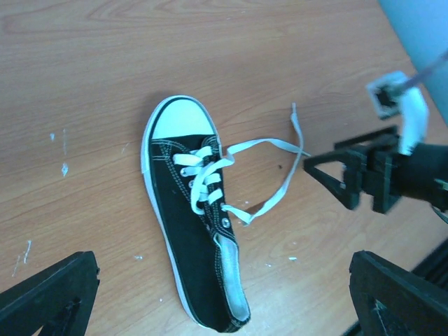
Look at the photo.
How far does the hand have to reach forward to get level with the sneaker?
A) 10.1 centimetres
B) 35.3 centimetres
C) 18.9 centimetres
C) 18.9 centimetres
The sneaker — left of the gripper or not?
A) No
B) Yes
B) Yes
